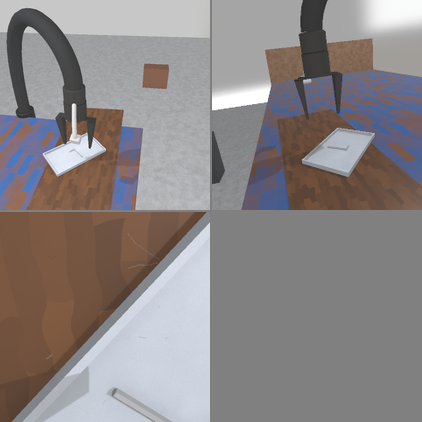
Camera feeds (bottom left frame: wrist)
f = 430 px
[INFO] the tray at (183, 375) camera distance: 21 cm.
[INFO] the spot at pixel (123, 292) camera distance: 20 cm.
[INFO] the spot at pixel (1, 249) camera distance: 18 cm.
